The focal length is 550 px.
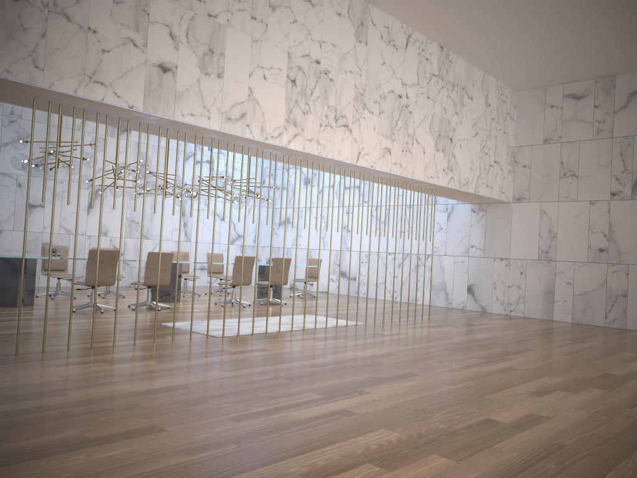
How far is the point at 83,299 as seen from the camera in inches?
417

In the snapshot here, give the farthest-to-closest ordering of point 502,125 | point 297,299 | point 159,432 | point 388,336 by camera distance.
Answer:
point 297,299
point 502,125
point 388,336
point 159,432

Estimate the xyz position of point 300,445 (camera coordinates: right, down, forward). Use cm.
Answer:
(-10, 120, 321)

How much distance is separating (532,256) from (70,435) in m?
10.7

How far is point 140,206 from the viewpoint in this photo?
14.5m

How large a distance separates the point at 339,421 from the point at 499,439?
3.39 ft

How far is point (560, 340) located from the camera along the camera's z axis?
843 cm

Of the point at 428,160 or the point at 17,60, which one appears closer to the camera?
the point at 17,60

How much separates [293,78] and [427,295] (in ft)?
25.7

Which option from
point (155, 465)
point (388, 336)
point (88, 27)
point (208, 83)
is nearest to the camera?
point (155, 465)

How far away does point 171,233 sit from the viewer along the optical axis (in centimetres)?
1513

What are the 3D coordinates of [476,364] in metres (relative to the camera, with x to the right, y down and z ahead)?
(1.74, 1.38, 6.08)

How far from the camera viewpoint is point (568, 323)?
1116cm

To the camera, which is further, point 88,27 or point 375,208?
point 375,208

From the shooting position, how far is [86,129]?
13.4m

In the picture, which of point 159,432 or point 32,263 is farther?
point 32,263

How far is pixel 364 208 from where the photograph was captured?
1520 centimetres

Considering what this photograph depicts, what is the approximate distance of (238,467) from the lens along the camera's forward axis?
2.84 meters

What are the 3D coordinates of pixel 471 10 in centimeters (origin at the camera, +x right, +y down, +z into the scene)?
(236, -353, 853)

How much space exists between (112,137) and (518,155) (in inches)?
385

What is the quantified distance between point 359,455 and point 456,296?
1048 cm

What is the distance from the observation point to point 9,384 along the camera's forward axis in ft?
13.7

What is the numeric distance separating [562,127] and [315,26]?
6608 mm
